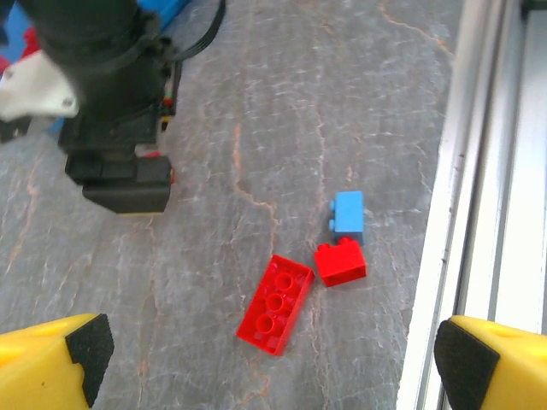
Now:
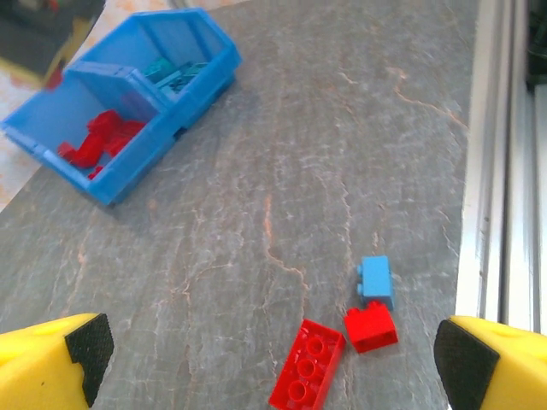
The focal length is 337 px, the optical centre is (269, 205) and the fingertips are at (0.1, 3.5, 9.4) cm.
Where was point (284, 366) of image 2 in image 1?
[252, 300]
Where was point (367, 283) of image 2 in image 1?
[339, 219]
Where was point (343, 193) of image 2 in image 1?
[317, 124]
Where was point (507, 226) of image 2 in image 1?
[481, 163]
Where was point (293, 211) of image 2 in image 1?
[264, 142]
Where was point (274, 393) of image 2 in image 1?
[242, 326]
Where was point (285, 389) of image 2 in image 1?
[253, 322]
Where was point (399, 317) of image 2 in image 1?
[369, 252]
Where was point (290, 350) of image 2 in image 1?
[259, 285]
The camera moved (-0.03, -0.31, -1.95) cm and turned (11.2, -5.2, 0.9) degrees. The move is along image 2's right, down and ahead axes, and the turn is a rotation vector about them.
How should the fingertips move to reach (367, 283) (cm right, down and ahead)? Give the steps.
Match in image 1: (339, 219)
Lens distortion: small
Corrected for the turn = (339, 219) rotated by (-11.2, 5.2, -0.9) degrees = (375, 286)
Parallax in x = 375 − 367 = 8 px, too small to triangulate
Depth ≈ 24.9 cm
Right of the camera = (x − centre x) × depth / focal length = (367 − 269) × 24.9 / 337 = 7.2 cm
Down from the camera = (y − centre y) × depth / focal length = (283 − 205) × 24.9 / 337 = 5.8 cm
Offset = (right, down, depth) − fingertips = (7.2, 5.8, 24.9) − (0.1, 3.5, 9.4) = (7.1, 2.3, 15.5) cm
Would the fingertips close on that exact spot? no
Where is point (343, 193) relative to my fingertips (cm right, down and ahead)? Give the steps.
Match in image 1: (317, 124)
Lens distortion: small
Corrected for the turn = (317, 124) rotated by (-11.2, 5.2, -0.9) degrees = (346, 190)
Parallax in x = 346 − 343 = 3 px, too small to triangulate
Depth ≈ 34.4 cm
Right of the camera = (x − centre x) × depth / focal length = (343 − 269) × 34.4 / 337 = 7.6 cm
Down from the camera = (y − centre y) × depth / focal length = (193 − 205) × 34.4 / 337 = -1.2 cm
Offset = (right, down, depth) − fingertips = (7.6, -1.2, 34.4) − (0.1, 3.5, 9.4) = (7.5, -4.7, 25.0) cm
Would the fingertips close on that exact spot? no
